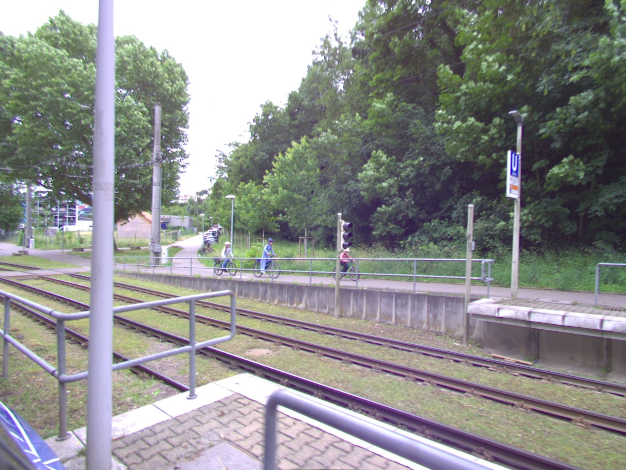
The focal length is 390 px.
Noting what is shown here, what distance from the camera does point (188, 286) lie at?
61.4 ft

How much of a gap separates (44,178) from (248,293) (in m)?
29.8

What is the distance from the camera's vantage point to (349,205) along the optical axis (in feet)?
61.8

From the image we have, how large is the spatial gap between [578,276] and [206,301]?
1286 centimetres

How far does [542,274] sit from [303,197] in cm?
1328

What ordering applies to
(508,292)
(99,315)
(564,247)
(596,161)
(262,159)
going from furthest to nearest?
(262,159)
(564,247)
(99,315)
(596,161)
(508,292)

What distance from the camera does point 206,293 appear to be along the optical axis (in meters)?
17.6

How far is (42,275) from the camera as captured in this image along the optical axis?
2430cm

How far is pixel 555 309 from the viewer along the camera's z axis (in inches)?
311

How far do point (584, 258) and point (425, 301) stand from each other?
601cm

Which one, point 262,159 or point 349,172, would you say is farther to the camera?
point 262,159

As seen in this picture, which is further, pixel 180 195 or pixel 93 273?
pixel 180 195

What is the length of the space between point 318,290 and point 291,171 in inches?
394

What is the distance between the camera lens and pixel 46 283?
21924 mm

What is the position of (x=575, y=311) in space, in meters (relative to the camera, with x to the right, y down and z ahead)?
(5.27, 1.49, 7.64)

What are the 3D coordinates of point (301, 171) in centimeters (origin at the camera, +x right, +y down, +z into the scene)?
(-62, -344, 2183)

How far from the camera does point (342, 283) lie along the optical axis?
14201 millimetres

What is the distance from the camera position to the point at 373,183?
636 inches

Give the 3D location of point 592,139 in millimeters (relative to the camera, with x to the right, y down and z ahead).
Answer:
(8365, -2767, 11338)

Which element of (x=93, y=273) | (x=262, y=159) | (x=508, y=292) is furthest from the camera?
(x=262, y=159)

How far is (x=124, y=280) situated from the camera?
22567 mm

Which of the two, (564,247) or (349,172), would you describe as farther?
(349,172)

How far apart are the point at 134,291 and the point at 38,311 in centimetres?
508
